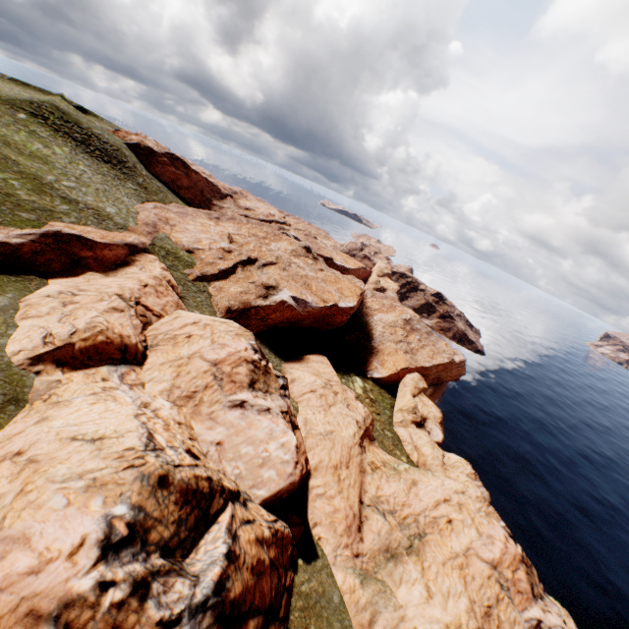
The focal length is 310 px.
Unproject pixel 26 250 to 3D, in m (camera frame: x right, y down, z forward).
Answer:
(-22.77, -5.08, 24.83)

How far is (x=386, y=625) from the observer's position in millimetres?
17688

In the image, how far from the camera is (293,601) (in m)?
17.2

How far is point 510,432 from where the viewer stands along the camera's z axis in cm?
5922

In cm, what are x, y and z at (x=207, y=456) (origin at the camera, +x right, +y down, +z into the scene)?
(-663, 883, 1955)

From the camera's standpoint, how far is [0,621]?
26.6 feet

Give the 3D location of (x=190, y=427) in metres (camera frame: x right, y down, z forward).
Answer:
(-8.04, 7.27, 20.33)

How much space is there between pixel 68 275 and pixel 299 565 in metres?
28.5

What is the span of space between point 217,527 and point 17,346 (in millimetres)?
15899

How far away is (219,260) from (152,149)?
37.6m

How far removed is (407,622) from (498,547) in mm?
10482

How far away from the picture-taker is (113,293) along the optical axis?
25.3 meters

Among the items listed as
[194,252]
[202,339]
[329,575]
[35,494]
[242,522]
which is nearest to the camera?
[35,494]

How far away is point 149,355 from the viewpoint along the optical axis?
2388 centimetres

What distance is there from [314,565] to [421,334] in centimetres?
5144

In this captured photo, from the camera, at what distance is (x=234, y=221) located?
215ft

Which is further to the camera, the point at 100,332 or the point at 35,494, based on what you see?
the point at 100,332

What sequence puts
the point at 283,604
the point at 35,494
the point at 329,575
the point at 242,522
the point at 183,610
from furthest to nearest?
the point at 329,575 > the point at 283,604 > the point at 242,522 > the point at 35,494 > the point at 183,610

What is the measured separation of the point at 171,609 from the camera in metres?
9.59

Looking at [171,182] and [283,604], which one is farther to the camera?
[171,182]

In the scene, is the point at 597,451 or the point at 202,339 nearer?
the point at 202,339

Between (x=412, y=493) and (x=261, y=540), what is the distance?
54.5 ft

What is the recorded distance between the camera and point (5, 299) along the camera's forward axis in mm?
21344
